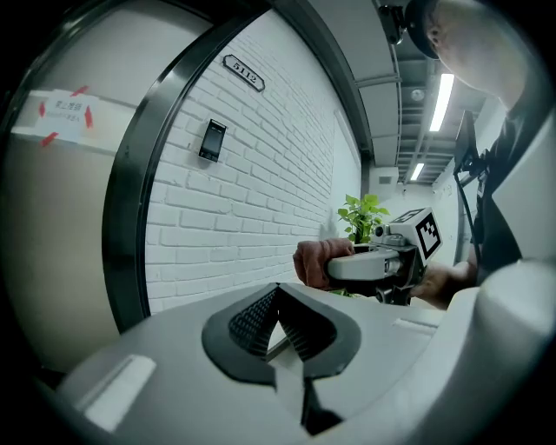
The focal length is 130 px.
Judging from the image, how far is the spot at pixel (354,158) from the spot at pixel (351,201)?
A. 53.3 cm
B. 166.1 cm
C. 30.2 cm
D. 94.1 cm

B.

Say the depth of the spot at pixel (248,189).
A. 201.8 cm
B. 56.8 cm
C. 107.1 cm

B.

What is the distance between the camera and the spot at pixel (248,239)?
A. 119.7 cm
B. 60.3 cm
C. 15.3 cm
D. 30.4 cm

B.

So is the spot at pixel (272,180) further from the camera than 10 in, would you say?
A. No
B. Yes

B.

